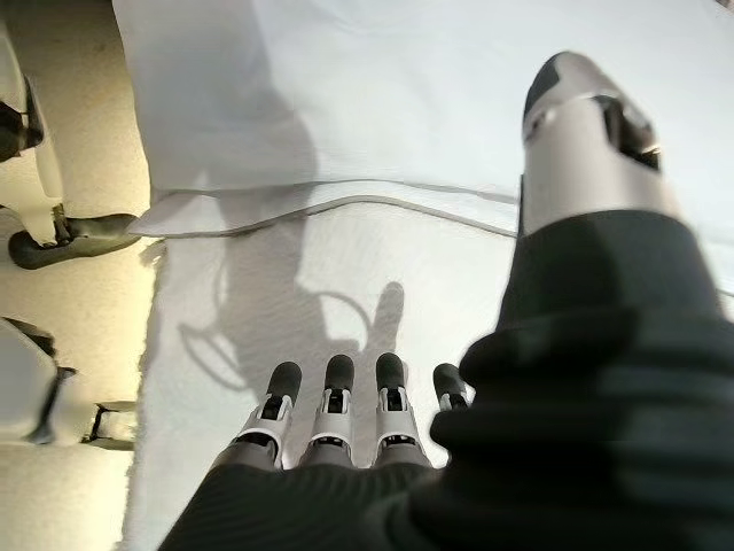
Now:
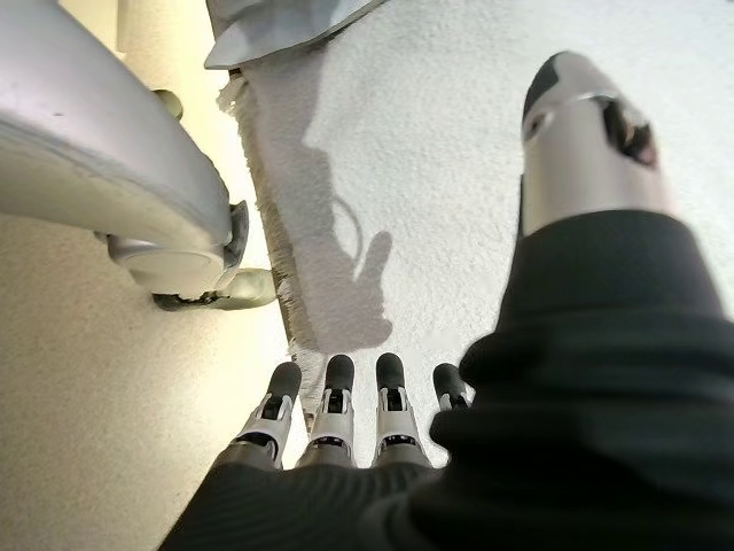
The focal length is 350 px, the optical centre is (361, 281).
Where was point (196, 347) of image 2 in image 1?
[39, 497]
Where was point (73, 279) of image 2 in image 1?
out of view
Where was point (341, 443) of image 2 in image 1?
on the gripper
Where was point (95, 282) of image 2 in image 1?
out of view
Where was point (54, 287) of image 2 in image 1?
out of view
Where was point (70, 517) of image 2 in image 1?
out of view
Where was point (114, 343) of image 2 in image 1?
out of view
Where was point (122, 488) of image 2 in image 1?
out of view
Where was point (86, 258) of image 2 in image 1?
out of view
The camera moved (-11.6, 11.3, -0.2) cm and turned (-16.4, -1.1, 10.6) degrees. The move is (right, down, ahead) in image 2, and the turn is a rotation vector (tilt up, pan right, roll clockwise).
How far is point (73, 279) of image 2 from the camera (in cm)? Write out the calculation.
Match in image 1: out of view, so can't triangulate
Depth: about 51.2 cm
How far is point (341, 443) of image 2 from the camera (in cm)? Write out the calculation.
Match in image 1: it moves with the camera, so can't triangulate
Depth: about 9.5 cm
